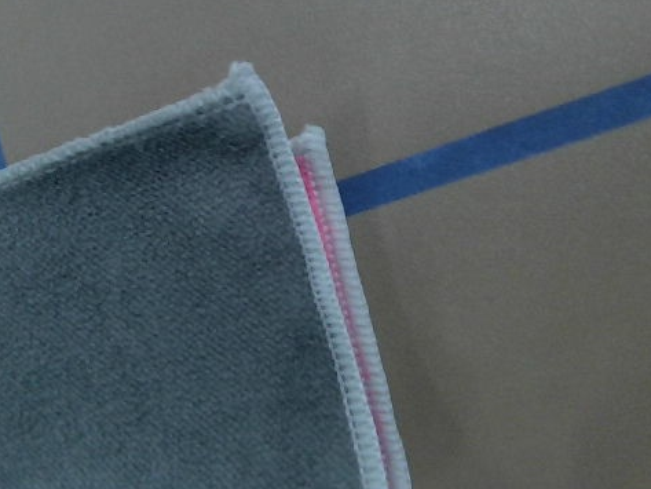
Compute the norm of the vector from the spot at (214,477) to the spot at (567,349). Answer in m.
Close to 0.100 meters.

camera to the spot at (214,477) distance pls
Answer in m.
0.178 meters from the camera.

In this picture, how far from the camera is the spot at (48,277)? Answer in m.
0.186 meters, roughly.

Work out how far the spot at (289,76) is from the camera's viewpoint. Answer in m.
I'd estimate 0.178 meters.

What's the camera's distance to the spot at (375,273)? Answer in m.
0.175 meters from the camera.

